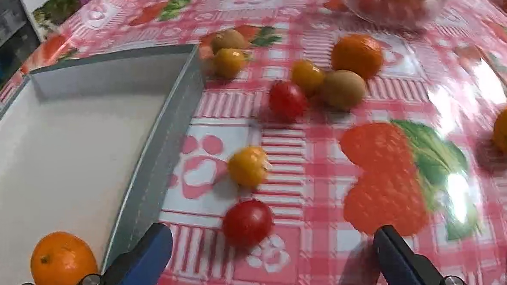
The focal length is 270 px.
The camera sees the yellow fruit at (247,166) at a depth of 130 mm.
Side to side, the width of the red cherry tomato at (247,222) is about 23 mm.
In the real scene, the red cherry tomato at (247,222) and the yellow fruit at (247,166) are separated by 30 mm, point to point.
